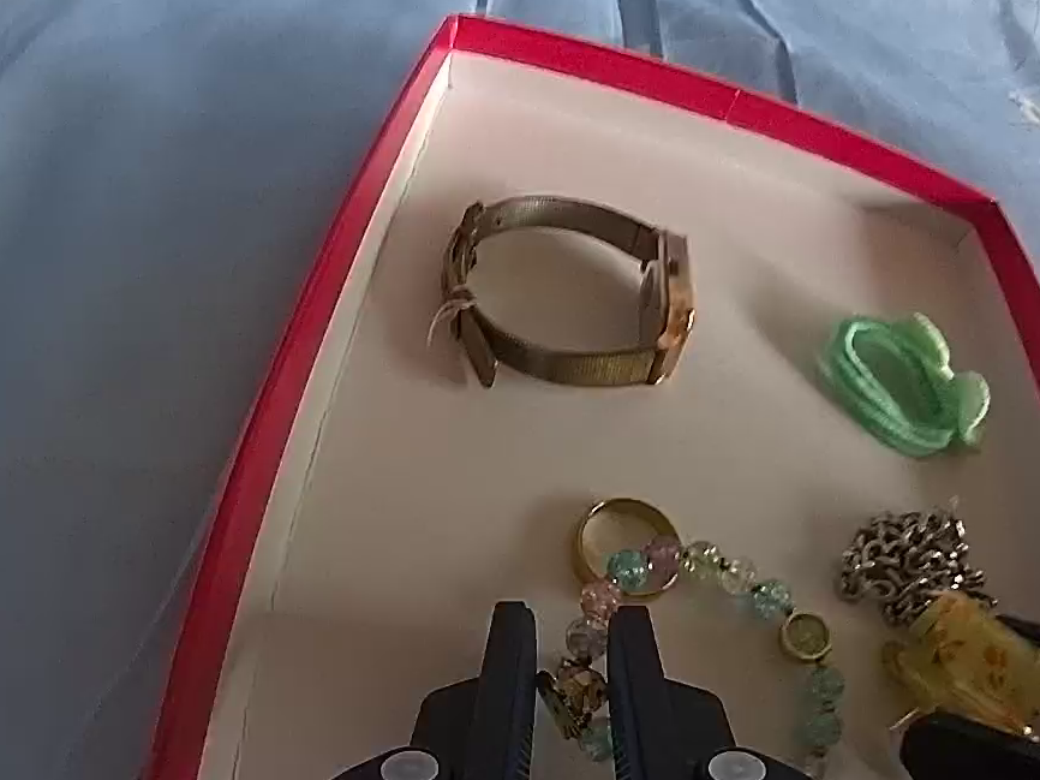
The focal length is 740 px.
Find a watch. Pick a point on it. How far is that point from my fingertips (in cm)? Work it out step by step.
Where the fingertips would meet: at (566, 633), depth ≈ 13.1 cm
Watch: at (484, 340), depth ≈ 16.3 cm
Ahead = object depth - fingertip depth = 16.3 - 13.1 = 3.2 cm
Right of the fingertips ≈ -1.8 cm
Down from the fingertips ≈ -5.7 cm
Total distance = √(ahead² + right² + down²) = √(3.2² + (-1.8)² + (-5.7)²) = 6.8 cm
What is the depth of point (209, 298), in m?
0.175
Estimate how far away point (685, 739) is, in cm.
8.5
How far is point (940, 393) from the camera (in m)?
0.189
